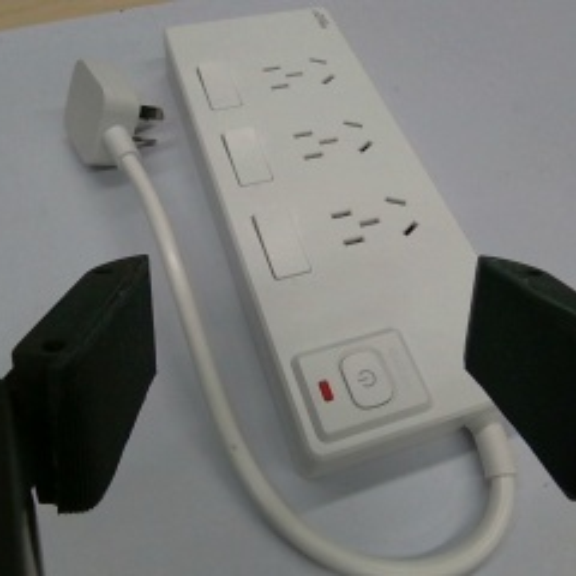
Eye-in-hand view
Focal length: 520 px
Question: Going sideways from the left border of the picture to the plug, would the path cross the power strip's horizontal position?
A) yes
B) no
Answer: B

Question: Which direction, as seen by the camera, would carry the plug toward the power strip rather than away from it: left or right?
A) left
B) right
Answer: B

